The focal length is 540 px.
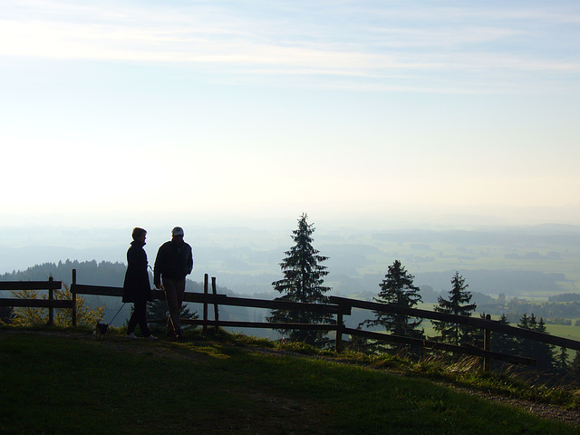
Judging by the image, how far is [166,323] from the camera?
15625 mm

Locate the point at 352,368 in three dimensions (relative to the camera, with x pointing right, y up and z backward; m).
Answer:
(1.21, -2.95, -10.54)

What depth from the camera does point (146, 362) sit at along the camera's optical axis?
1012 cm

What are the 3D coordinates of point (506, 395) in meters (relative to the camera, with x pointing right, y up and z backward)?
(4.08, -3.37, -10.20)

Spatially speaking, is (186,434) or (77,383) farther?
(77,383)

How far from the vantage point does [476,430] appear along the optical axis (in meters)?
7.25

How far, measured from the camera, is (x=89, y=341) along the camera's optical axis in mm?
12250

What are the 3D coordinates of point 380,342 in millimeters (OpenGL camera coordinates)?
(5923, -8185, -35438)

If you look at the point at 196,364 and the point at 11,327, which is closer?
the point at 196,364

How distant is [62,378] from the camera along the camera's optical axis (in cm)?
865

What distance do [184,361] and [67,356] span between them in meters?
2.15

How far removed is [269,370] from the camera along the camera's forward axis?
33.3 ft

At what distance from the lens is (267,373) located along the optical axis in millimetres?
9891

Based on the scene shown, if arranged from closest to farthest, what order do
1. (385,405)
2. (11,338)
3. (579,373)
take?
(385,405), (11,338), (579,373)

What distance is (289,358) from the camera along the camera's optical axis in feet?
36.9

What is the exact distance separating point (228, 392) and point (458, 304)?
36140mm

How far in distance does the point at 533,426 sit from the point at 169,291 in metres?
8.08

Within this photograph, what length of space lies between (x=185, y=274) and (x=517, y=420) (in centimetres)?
778

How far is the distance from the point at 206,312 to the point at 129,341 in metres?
2.01

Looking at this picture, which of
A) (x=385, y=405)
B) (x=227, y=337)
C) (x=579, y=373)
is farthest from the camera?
(x=579, y=373)

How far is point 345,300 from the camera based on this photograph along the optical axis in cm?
1301

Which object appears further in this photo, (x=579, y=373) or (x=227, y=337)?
(x=579, y=373)

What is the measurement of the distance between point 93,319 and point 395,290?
73.4 ft
